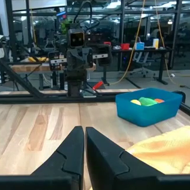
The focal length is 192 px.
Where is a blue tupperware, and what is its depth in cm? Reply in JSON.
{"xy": [148, 114], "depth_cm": 51.9}
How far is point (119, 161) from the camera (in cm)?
6.6
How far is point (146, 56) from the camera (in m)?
4.498
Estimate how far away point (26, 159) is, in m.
0.402
